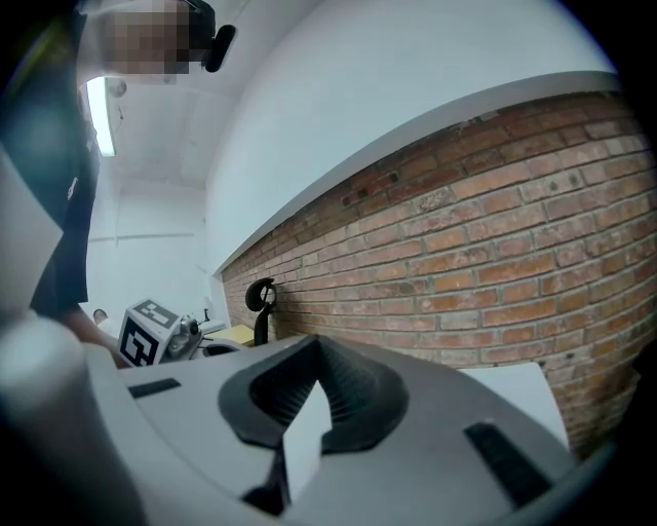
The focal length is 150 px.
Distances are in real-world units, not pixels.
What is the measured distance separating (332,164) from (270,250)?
0.681 meters

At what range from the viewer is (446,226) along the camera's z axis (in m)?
0.354

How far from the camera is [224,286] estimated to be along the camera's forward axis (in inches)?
74.71

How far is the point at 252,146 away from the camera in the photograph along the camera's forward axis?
787mm

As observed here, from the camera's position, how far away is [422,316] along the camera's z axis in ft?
1.343

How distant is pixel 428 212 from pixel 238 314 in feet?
6.198

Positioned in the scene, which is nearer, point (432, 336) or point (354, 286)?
point (432, 336)

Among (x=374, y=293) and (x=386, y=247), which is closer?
(x=386, y=247)

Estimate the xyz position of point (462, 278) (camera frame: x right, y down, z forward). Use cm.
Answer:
(35.5, 4.4, 33.4)

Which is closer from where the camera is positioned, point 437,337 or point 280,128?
point 437,337

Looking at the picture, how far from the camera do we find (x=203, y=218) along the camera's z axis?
6.544ft

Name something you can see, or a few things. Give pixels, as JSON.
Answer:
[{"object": "brick wall", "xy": [493, 256]}]

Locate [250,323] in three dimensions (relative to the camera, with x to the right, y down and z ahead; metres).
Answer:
(-0.708, 0.564, 1.302)

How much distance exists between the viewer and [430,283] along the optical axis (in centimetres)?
39.2

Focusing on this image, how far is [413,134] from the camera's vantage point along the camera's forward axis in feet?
1.000

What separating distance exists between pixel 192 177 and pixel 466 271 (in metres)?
3.232

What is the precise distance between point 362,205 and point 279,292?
0.683 meters

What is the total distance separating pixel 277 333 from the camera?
97.8 centimetres
